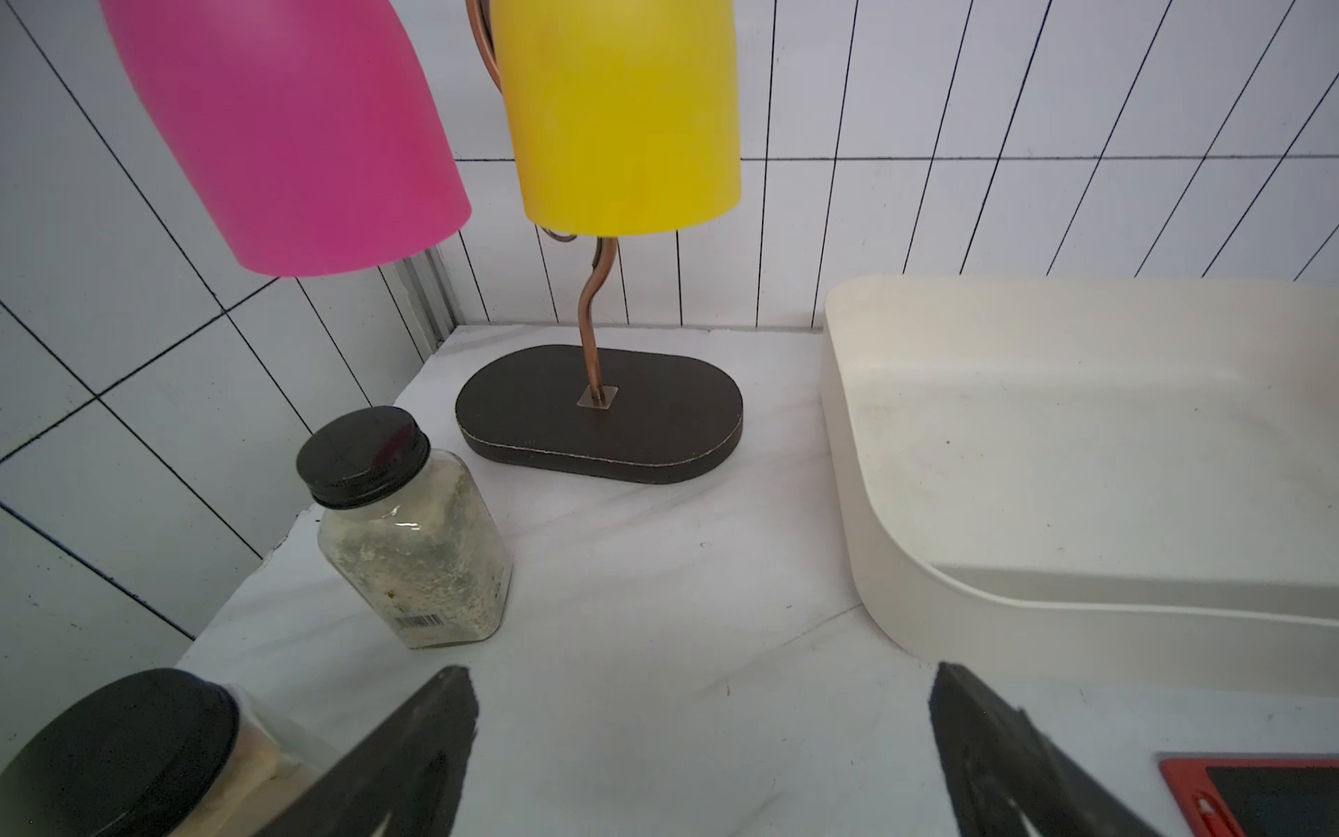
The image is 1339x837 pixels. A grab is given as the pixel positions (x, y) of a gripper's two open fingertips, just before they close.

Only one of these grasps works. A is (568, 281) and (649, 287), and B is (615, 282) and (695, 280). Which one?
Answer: A

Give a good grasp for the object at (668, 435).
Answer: [[565, 288], [646, 286]]

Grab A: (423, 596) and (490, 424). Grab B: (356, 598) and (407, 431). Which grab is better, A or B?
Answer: B

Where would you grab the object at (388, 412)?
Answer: [[325, 603], [444, 430]]

